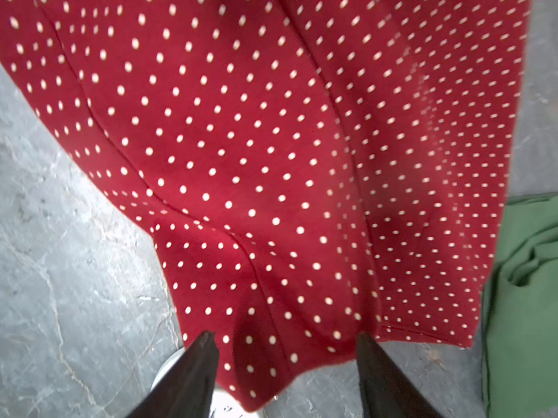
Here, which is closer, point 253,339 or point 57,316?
point 253,339

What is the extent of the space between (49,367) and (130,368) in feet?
0.167

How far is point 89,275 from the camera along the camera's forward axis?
17.1 cm

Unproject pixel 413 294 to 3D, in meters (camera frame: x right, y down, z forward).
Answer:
(0.116, 0.069, 0.198)

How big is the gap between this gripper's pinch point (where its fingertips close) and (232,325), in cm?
6.2

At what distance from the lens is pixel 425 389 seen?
0.798ft

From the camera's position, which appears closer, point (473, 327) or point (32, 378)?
point (32, 378)

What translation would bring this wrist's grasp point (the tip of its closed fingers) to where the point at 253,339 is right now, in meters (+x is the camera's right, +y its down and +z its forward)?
(-0.020, 0.022, 0.045)

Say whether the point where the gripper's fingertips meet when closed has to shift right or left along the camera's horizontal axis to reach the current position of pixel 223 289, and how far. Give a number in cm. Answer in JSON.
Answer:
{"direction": "left", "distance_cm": 4.0}

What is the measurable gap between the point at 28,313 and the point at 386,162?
269 millimetres

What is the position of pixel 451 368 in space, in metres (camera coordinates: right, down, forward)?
(0.189, 0.162, 0.247)

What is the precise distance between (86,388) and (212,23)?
9.70 inches

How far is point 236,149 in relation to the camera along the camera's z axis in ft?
0.467

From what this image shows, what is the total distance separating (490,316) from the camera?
0.228 m

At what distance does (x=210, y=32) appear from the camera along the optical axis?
0.129 meters

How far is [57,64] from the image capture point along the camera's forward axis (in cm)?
14.5

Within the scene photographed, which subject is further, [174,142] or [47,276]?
[47,276]

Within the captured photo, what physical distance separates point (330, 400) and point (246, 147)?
0.752 ft

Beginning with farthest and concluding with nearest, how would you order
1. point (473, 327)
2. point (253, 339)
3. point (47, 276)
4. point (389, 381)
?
point (473, 327)
point (47, 276)
point (253, 339)
point (389, 381)

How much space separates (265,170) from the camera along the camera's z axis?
14.2cm

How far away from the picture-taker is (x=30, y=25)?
14.3cm

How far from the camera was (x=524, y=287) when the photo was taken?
212mm

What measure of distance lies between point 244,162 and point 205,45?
6.2 centimetres

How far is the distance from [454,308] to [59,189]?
31.7 centimetres

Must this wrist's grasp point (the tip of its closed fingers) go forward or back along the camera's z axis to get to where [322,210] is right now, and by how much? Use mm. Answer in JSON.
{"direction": "forward", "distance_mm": 45}

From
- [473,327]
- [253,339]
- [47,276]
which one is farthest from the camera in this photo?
[473,327]

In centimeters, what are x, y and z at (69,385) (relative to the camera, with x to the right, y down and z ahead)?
(-15.1, 12.0, 17.6)
